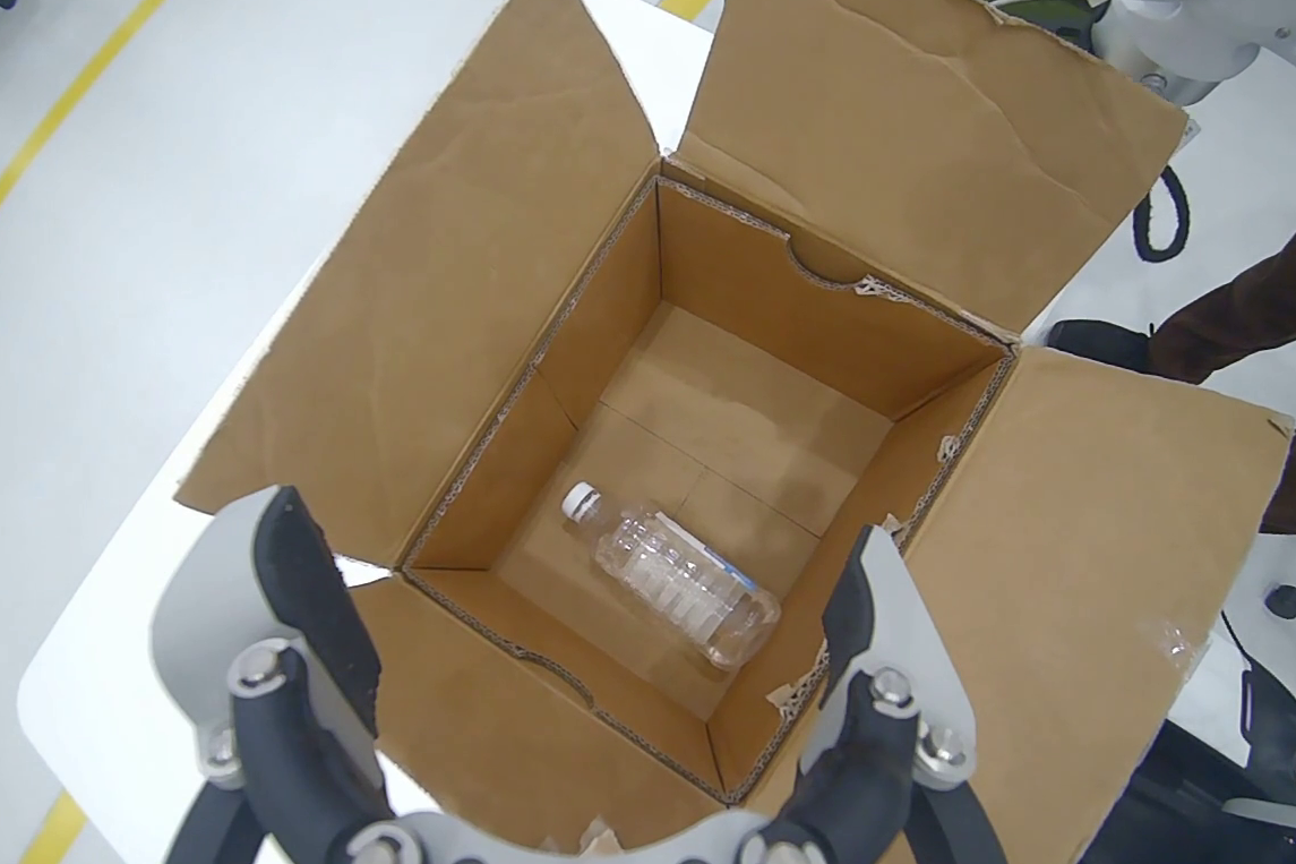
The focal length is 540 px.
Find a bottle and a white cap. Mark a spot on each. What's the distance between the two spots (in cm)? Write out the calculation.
Bottle: pixel (676, 575), depth ≈ 40.4 cm
White cap: pixel (580, 493), depth ≈ 42.8 cm
Gap across the image ≈ 9.5 cm
Depth gap = 42.8 - 40.4 = 2.4 cm
Straight-line distance = sqrt(gap across the image^2 + depth gap^2) = sqrt(9.5^2 + 2.4^2) = 9.8 cm
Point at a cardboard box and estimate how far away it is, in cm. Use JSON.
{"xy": [766, 331], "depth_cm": 43.0}
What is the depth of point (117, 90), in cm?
144.4
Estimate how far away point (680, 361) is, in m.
0.47
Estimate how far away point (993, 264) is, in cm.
27.4
